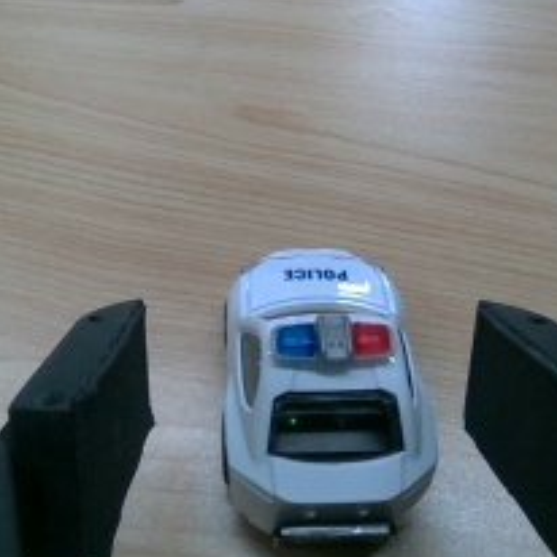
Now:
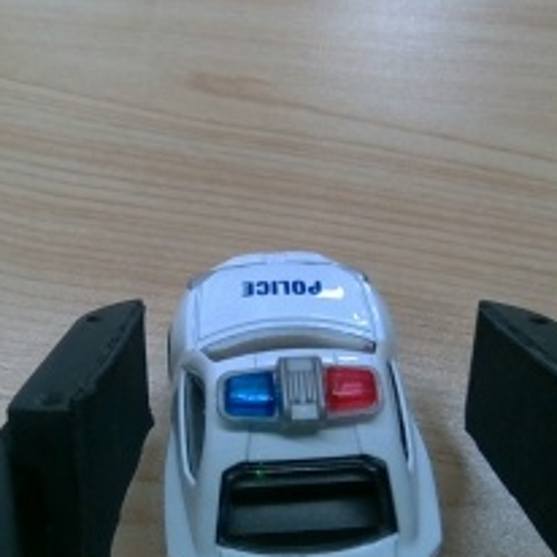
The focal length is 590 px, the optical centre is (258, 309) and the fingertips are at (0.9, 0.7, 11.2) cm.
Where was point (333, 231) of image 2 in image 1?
[355, 236]
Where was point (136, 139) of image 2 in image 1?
[192, 158]
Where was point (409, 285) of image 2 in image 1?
[417, 281]
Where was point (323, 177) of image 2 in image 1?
[347, 193]
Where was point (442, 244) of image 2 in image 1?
[445, 250]
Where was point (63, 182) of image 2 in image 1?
[132, 192]
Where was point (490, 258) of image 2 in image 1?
[486, 262]
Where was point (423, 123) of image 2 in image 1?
[432, 150]
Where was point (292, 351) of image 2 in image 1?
[326, 314]
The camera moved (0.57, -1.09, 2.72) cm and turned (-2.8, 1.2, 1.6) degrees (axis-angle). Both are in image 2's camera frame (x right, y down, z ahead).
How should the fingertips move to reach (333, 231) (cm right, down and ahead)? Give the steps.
In image 1: (355, 236)
Lens distortion: small
Corrected for the turn = (355, 236) rotated by (2.8, -1.2, -1.6) degrees = (341, 204)
Shift in y = 204 - 231 = -27 px
Pixels from centre = 204 - 309 = -105 px
Depth = (focal length * move down - pixels from centre * move ahead) / shift = (590 * (-1.09) - (-105) * 2.72) / (-27) = (-643.1 - (-285.6)) / (-27) = -357.5 / (-27) = 13.2 cm
Right of the camera = (x - centre x) * depth / focal length = (333 - 258) * 13.2 / 590 = 1.7 cm
Down from the camera = (y - centre y) * depth / focal length = (231 - 309) * 13.2 / 590 = -1.7 cm
From the fingertips = (right, down, depth) - fingertips = (1.7, -1.7, 13.2) - (0.9, 0.7, 11.2) = (0.8, -2.4, 2.0) cm
If I closed now, would that point be between the fingertips? no
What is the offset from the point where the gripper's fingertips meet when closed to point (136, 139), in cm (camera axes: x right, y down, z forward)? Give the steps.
In image 1: (192, 158)
Lens distortion: small
Corrected for the turn = (192, 158) rotated by (2.8, -1.2, -1.6) degrees = (174, 129)
Shift in x = 174 - 136 = 38 px
Pixels from centre = 174 - 258 = -84 px
Depth = (focal length * move right - pixels from centre * move ahead) / shift = (590 * 0.57 - (-84) * 2.72) / 38 = (336.3 - (-228.48)) / 38 = 564.78 / 38 = 14.9 cm
Right of the camera = (x - centre x) * depth / focal length = (136 - 258) * 14.9 / 590 = -3.1 cm
Down from the camera = (y - centre y) * depth / focal length = (139 - 309) * 14.9 / 590 = -4.3 cm
From the fingertips = (right, down, depth) - fingertips = (-3.1, -4.3, 14.9) - (0.9, 0.7, 11.2) = (-4.0, -5.0, 3.7) cm
If I closed now, would that point be between the fingertips? no
